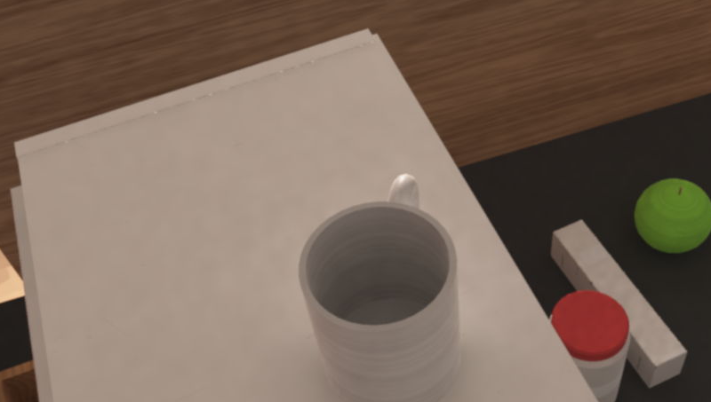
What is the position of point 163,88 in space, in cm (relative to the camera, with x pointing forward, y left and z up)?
(108.3, 23.3, 13.7)

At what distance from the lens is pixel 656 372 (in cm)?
86.4

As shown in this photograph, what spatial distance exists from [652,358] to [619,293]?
7.9cm

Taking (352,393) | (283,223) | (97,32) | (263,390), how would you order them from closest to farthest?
1. (352,393)
2. (263,390)
3. (283,223)
4. (97,32)

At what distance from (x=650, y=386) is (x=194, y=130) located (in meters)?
0.569

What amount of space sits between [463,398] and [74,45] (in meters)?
0.748

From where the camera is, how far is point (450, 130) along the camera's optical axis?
128.4 centimetres

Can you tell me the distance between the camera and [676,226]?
933mm

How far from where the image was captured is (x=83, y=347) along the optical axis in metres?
0.449

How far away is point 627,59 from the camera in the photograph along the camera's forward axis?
1.279m

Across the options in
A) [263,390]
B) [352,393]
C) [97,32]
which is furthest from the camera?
[97,32]

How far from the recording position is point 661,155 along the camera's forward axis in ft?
3.530

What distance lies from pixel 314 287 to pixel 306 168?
134mm

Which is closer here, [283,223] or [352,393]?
[352,393]

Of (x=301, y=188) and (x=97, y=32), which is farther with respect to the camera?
(x=97, y=32)

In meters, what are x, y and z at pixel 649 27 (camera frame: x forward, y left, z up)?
(1.243, -0.411, 0.242)

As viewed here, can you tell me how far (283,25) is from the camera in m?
1.063

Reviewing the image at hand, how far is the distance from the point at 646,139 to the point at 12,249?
84.6 cm

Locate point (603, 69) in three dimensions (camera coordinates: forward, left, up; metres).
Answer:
(1.280, -0.358, 0.190)

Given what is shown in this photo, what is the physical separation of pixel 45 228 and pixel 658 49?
40.03 inches

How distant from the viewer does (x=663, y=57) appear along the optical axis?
129.6 centimetres

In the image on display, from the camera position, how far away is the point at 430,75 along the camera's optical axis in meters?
1.192

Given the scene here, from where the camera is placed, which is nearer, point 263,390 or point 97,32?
point 263,390
